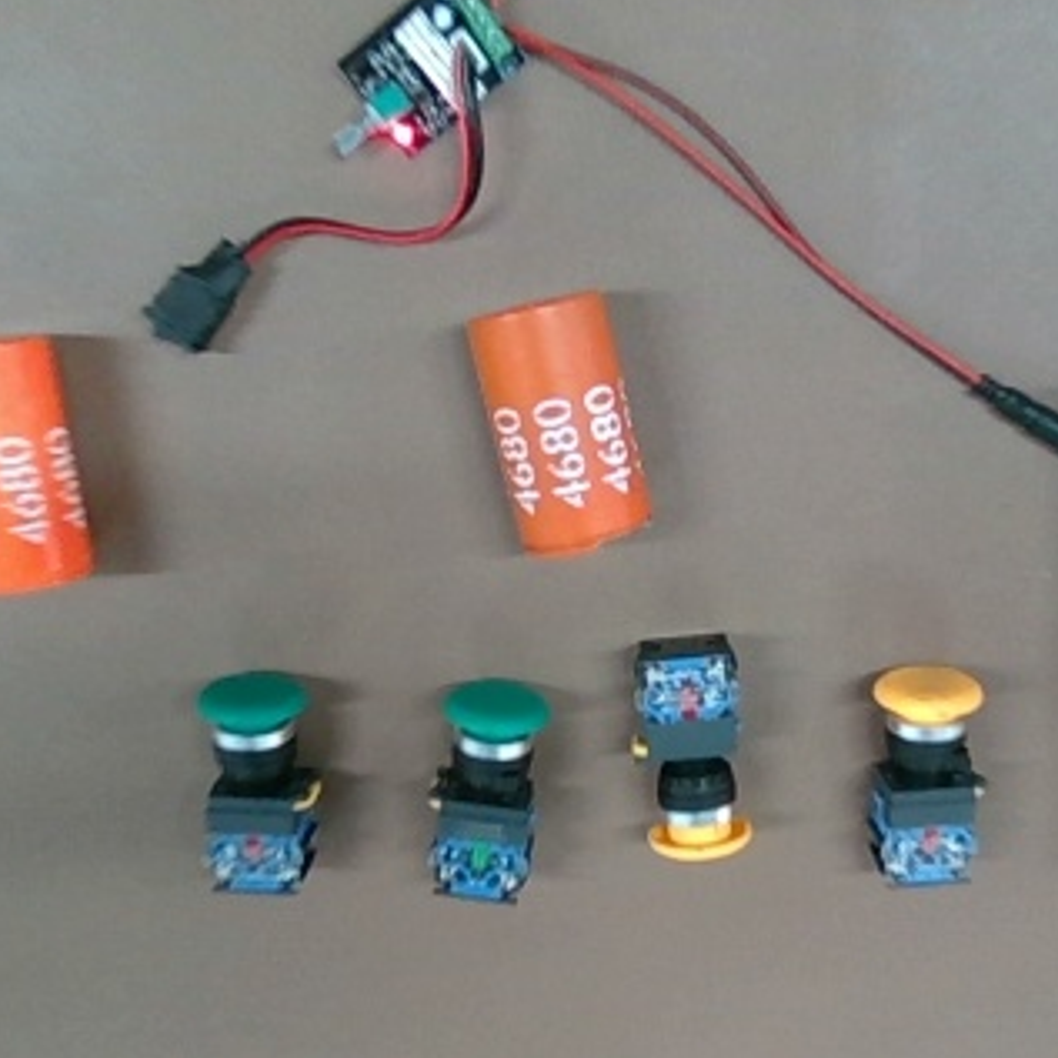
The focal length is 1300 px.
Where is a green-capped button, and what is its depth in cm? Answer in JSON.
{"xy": [498, 712], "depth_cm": 46.4}
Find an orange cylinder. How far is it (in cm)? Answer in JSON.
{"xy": [542, 358], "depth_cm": 40.6}
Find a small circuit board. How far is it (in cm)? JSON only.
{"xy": [402, 78], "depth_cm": 40.8}
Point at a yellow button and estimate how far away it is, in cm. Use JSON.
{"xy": [929, 695], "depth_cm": 46.1}
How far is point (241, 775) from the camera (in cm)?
46.8
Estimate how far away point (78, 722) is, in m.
0.490
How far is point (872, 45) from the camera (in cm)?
41.1
